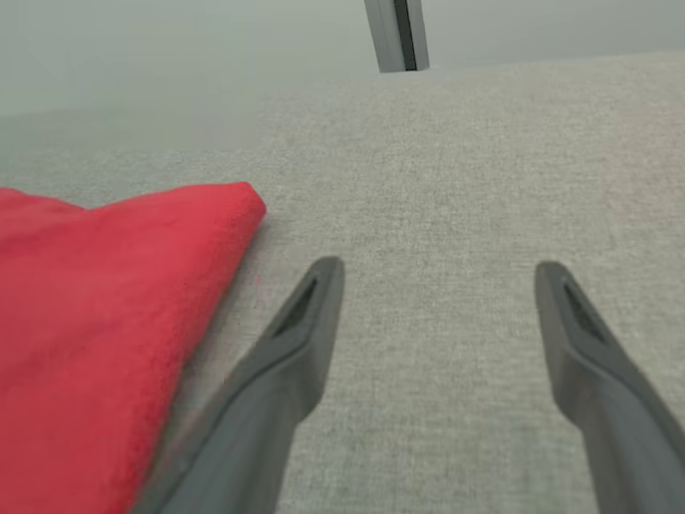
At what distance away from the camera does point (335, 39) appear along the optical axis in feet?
2.149

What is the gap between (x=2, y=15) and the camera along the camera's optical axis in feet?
2.488

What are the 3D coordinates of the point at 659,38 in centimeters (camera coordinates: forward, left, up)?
(53.6, -38.8, 27.3)

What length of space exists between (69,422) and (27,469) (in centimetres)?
1.4

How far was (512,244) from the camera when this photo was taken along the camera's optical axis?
0.185m

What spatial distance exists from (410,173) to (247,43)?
53.9 centimetres

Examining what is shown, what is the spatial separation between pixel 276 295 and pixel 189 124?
21.8cm

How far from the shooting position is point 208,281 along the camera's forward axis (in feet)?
0.622

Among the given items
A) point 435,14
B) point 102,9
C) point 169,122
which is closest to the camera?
point 169,122

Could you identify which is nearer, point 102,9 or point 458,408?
point 458,408

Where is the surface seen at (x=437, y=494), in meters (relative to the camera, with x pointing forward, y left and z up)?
(0.129, -0.025, -0.063)

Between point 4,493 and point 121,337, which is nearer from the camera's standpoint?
point 4,493

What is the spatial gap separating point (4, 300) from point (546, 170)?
0.214m

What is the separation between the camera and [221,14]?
26.51 inches

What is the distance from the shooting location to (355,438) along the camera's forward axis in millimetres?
147

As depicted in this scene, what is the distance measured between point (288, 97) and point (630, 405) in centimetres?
33.9

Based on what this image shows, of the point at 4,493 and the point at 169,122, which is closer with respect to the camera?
the point at 4,493

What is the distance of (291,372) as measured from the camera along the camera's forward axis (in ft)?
0.271

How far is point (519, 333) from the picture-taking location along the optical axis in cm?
15.5

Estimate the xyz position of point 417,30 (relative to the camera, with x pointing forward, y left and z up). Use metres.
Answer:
(0.624, -0.096, 0.295)

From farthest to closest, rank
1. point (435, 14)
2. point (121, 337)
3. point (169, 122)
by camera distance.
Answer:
1. point (435, 14)
2. point (169, 122)
3. point (121, 337)

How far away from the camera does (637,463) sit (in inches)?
2.32

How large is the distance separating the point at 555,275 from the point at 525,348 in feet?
0.207
